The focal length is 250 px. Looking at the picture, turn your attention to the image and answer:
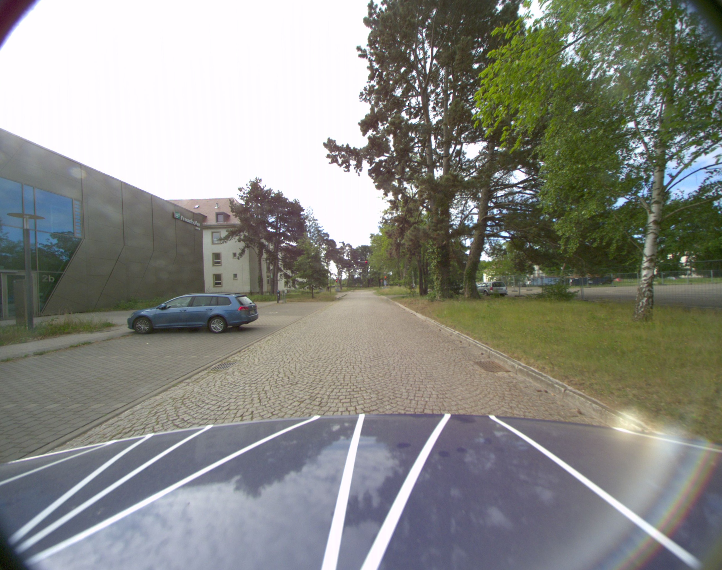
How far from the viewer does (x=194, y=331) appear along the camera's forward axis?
926cm

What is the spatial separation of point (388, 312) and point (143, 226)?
2198 centimetres

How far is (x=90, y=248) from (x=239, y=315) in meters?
16.3

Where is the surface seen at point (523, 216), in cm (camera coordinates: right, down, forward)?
(790, -347, 1242)

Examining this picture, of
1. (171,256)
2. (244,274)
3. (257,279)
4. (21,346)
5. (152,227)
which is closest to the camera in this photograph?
(21,346)

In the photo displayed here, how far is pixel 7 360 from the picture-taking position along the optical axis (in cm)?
645

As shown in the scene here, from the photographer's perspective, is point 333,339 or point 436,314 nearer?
point 333,339

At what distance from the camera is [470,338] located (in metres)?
6.81

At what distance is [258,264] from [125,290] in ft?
81.9

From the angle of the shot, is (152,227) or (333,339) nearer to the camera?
(333,339)

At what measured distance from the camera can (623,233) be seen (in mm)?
7093

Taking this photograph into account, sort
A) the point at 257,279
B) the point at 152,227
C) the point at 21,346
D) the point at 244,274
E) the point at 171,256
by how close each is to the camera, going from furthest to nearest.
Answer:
the point at 257,279
the point at 244,274
the point at 171,256
the point at 152,227
the point at 21,346

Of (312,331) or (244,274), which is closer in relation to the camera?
(312,331)

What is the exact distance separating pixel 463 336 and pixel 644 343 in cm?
360

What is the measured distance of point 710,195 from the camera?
20.9 feet

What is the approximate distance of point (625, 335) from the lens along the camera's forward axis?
5.75 m

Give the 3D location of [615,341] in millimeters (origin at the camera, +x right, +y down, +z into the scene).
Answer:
(5446, 1153, 5450)

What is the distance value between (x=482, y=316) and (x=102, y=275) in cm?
2440

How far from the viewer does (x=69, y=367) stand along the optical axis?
593 centimetres

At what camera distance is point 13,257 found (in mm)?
28571

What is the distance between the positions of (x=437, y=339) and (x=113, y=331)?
42.4 ft

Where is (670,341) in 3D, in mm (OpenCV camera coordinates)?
(6203, 1071, 5113)

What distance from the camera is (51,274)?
14939 mm
